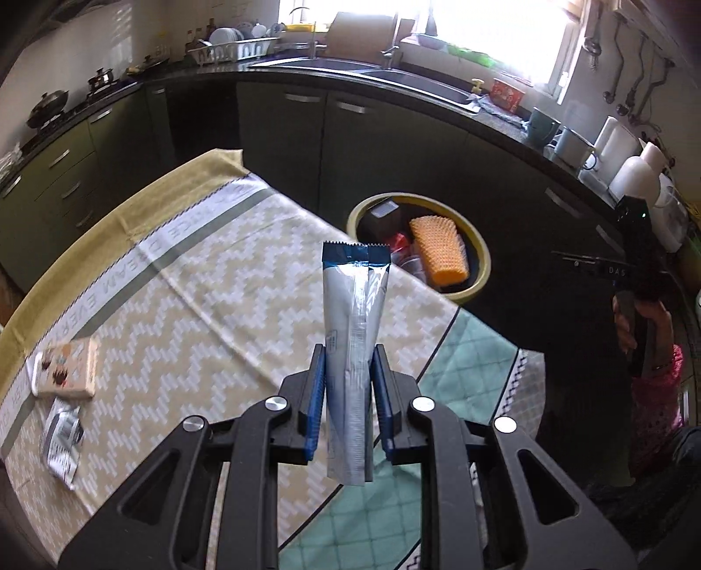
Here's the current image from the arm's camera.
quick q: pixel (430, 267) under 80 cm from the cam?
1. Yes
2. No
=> 1.
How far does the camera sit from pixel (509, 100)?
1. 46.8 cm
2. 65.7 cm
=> 2.
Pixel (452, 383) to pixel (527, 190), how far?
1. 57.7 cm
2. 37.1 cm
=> 1.
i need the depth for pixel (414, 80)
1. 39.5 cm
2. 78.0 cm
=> 2.
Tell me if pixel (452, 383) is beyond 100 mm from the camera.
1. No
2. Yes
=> 2.
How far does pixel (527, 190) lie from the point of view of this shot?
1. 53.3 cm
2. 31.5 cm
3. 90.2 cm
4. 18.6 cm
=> 1.
